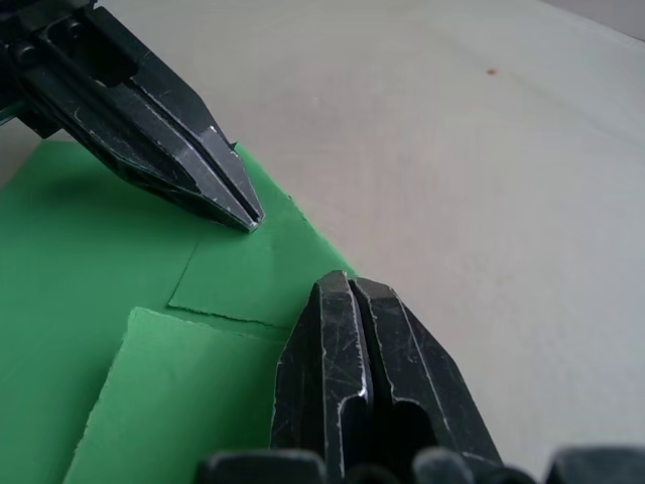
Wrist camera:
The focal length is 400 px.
Checking pixel column 555, row 336 against pixel column 416, row 365, the one with less depth is pixel column 416, row 365.
In camera coordinates, pixel column 415, row 252 has a depth of 0.11 metres.
The camera's distance to pixel column 313, row 194 comes out to 0.13 metres.
